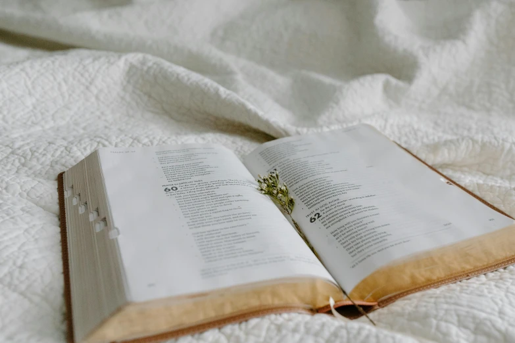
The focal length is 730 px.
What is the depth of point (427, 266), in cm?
55.5
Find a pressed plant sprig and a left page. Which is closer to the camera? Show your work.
Pressed plant sprig: pixel (288, 207), depth ≈ 61.7 cm
Left page: pixel (197, 223), depth ≈ 54.8 cm
Comparison: 54.8 < 61.7
Answer: left page
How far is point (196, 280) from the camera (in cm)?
49.4
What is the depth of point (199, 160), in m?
0.639
